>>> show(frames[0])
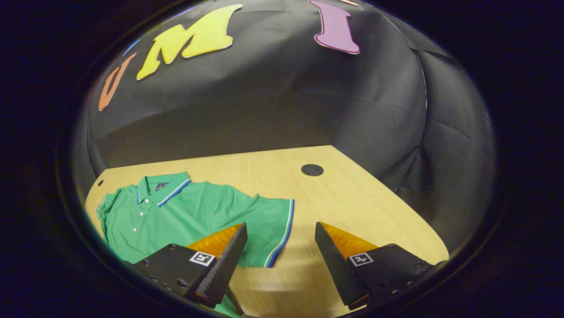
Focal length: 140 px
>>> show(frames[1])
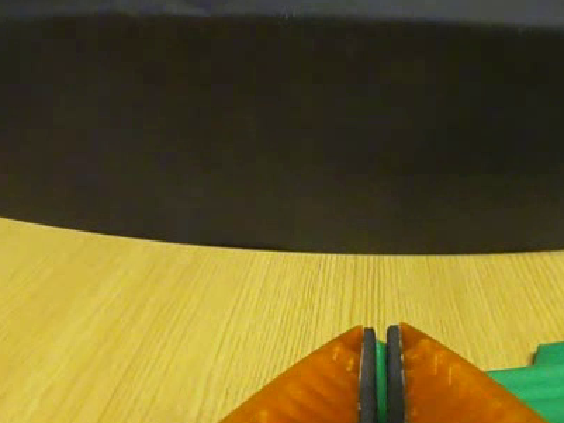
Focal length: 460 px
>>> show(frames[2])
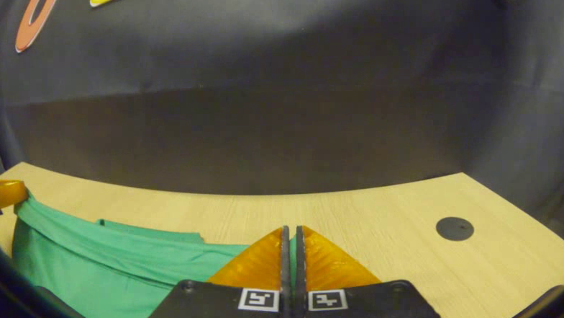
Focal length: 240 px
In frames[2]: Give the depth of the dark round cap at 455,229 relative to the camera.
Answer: It's about 0.222 meters away.
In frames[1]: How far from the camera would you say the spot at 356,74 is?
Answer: It's roughly 0.203 meters from the lens.
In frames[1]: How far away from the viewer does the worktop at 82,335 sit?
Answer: The worktop at 82,335 sits about 0.235 meters away.
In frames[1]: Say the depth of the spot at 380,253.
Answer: 0.276 meters or so.
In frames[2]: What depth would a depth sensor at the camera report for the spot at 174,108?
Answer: The depth is 0.253 meters.
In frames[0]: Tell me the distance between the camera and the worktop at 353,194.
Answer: Its depth is about 0.248 meters.
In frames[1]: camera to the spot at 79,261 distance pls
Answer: I'd estimate 0.289 meters.
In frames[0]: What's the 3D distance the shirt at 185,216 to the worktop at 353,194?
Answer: They're about 0.310 meters apart.
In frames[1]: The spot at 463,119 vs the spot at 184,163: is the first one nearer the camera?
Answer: Yes
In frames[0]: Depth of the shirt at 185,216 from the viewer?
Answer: Roughly 0.176 meters.
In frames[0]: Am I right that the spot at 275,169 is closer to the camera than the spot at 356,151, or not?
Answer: Yes
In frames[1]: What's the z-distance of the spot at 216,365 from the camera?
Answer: 0.220 meters from the camera.
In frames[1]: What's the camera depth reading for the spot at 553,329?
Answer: About 0.212 meters.
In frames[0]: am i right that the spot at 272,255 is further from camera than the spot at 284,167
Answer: No
